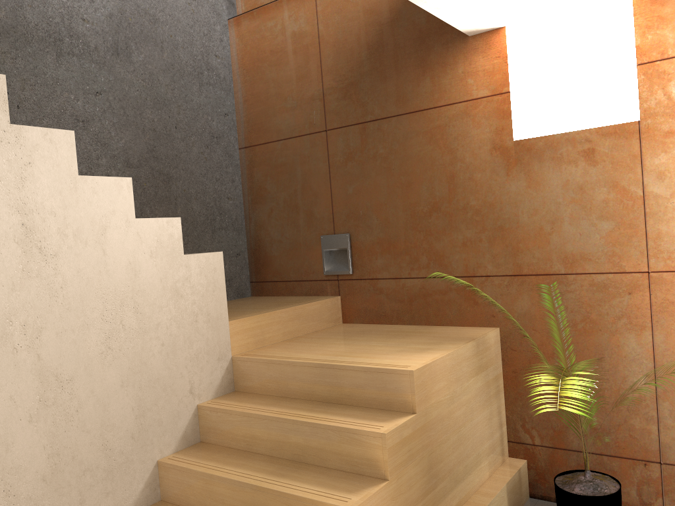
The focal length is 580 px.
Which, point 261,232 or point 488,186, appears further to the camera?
point 261,232

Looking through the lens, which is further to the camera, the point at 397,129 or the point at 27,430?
the point at 397,129

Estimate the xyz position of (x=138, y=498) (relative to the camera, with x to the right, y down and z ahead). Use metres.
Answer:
(-0.86, 1.06, 2.51)

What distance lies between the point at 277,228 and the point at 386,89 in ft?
4.00

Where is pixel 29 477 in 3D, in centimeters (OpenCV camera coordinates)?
(-113, 83, 215)

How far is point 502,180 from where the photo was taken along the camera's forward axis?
3135 mm

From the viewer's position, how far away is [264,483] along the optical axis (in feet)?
7.41

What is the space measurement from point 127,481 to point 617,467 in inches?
91.5

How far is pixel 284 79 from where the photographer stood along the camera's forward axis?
156 inches

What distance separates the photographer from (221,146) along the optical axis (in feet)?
13.5

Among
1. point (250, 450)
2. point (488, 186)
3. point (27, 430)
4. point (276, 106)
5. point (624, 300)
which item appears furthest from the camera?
point (276, 106)

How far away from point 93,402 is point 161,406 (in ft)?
1.13

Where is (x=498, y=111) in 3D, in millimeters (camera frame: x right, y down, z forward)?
(858, -755, 3123)

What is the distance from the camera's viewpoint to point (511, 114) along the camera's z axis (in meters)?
3.09

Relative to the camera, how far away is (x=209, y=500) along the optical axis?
242 cm

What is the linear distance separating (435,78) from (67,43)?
204cm

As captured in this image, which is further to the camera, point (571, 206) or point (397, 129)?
point (397, 129)

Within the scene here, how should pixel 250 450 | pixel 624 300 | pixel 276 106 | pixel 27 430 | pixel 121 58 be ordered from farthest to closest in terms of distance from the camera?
pixel 276 106
pixel 121 58
pixel 624 300
pixel 250 450
pixel 27 430

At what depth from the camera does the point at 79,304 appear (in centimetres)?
234

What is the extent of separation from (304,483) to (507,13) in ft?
7.77

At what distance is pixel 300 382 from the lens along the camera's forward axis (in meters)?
2.74

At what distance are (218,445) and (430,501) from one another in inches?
39.2

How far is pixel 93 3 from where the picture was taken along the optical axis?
3.34 metres
